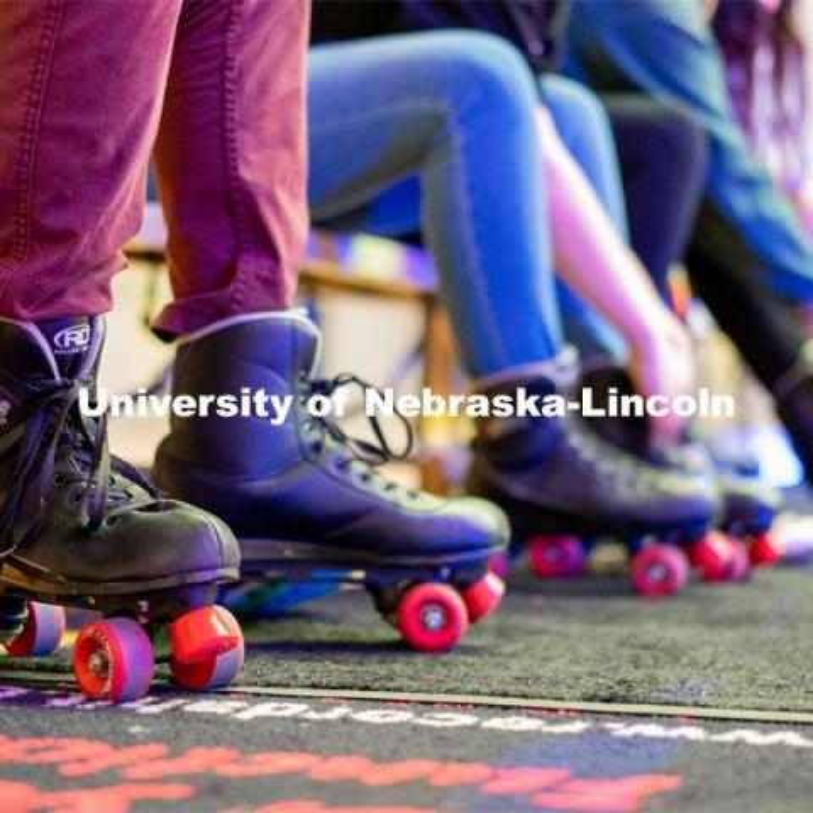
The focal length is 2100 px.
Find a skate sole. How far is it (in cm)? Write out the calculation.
Pixel: (356, 563)
Edge pixels: (244, 559), (485, 569)
Size in pixels = √((485 - 244)² + (569 - 559)²) = 241 px
Actual size ≈ 20.6 cm
Distance from the camera = focal length · actual size / size in pixels = 2100 · 20.6 / 241 = 179.5 cm
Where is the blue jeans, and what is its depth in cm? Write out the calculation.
Pixel: (451, 176)
Edge pixels: (366, 41), (556, 353)
Size in pixels = √((556 - 366)² + (353 - 41)²) = 365 px
Actual size ≈ 38.4 cm
Distance from the camera = focal length · actual size / size in pixels = 2100 · 38.4 / 365 = 220.9 cm
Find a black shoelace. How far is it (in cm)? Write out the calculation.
Pixel: (373, 420)
Edge pixels: (317, 380), (398, 459)
Size in pixels = √((398 - 317)² + (459 - 380)²) = 113 px
Actual size ≈ 10.1 cm
Distance from the camera = focal length · actual size / size in pixels = 2100 · 10.1 / 113 = 187.7 cm
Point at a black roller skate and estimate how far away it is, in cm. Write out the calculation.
Pixel: (322, 488)
Edge pixels: (176, 363), (478, 620)
Size in pixels = √((478 - 176)² + (620 - 363)²) = 397 px
Actual size ≈ 33.7 cm
Distance from the camera = focal length · actual size / size in pixels = 2100 · 33.7 / 397 = 178.3 cm
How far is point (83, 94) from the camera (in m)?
1.534
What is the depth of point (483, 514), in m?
1.847
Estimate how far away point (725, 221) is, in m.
2.938
